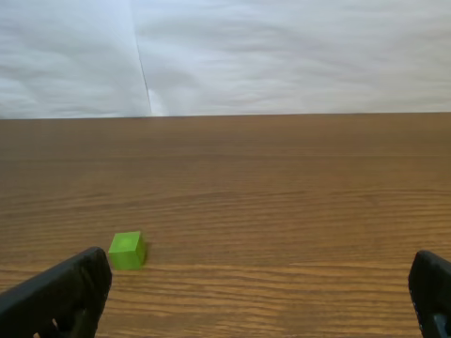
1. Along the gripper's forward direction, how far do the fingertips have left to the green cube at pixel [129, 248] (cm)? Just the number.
15.1
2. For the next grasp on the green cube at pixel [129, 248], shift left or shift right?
left
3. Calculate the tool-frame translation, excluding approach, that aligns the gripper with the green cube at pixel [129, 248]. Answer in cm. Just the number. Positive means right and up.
[-12.8, -13.2]
